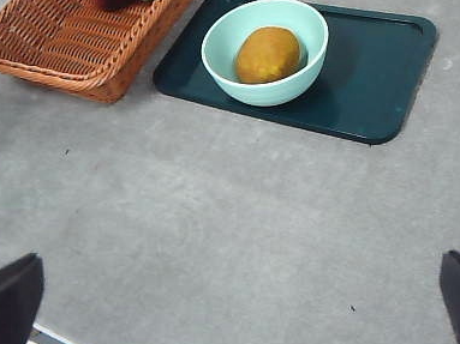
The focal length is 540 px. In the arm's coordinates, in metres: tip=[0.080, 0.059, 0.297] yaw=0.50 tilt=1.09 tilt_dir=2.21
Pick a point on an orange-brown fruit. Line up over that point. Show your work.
Orange-brown fruit: pixel (268, 53)
Going straight down, the gripper lands: below the picture
Offset right in the picture ≈ -0.033 m
Offset up in the picture ≈ 0.335 m
Picture right, in the arm's axes = (cos(yaw), sin(yaw)) = (cos(0.50), sin(0.50)) = (0.878, 0.479)
Picture up, in the arm's axes = (-sin(yaw), cos(yaw)) = (-0.479, 0.878)
Move = offset right × picture right + offset up × picture up = -0.033 × (0.878, 0.479) + 0.335 × (-0.479, 0.878) = (-0.189, 0.278) m
Target = tip + move = (0.080, 0.059) + (-0.189, 0.278) = (-0.109, 0.337) m
Distance to move = √((-0.189)² + 0.278²) = 0.336 m
Lined up before moving (within 0.02 m)? 0.336 ≥ 0.02, so no
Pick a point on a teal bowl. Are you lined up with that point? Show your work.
Teal bowl: pixel (303, 77)
Going straight down, the gripper lands: below the picture
Offset right in the picture ≈ -0.003 m
Offset up in the picture ≈ 0.295 m
Picture right, in the arm's axes = (cos(yaw), sin(yaw)) = (cos(0.50), sin(0.50)) = (0.878, 0.479)
Picture up, in the arm's axes = (-sin(yaw), cos(yaw)) = (-0.479, 0.878)
Move = offset right × picture right + offset up × picture up = -0.003 × (0.878, 0.479) + 0.295 × (-0.479, 0.878) = (-0.144, 0.258) m
Target = tip + move = (0.080, 0.059) + (-0.144, 0.258) = (-0.064, 0.317) m
Distance to move = √((-0.144)² + 0.258²) = 0.295 m
Lined up (within 0.02 m)? 0.295 ≥ 0.02, so no
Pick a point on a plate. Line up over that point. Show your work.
Plate: pixel (376, 83)
Going straight down, the gripper lands: below the picture
Offset right in the picture ≈ 0.062 m
Offset up in the picture ≈ 0.320 m
Picture right, in the arm's axes = (cos(yaw), sin(yaw)) = (cos(0.50), sin(0.50)) = (0.878, 0.479)
Picture up, in the arm's axes = (-sin(yaw), cos(yaw)) = (-0.479, 0.878)
Move = offset right × picture right + offset up × picture up = 0.062 × (0.878, 0.479) + 0.320 × (-0.479, 0.878) = (-0.099, 0.311) m
Target = tip + move = (0.080, 0.059) + (-0.099, 0.311) = (-0.019, 0.370) m
Distance to move = √((-0.099)² + 0.311²) = 0.326 m
Lined up before moving (within 0.02 m)? 0.326 ≥ 0.02, so no
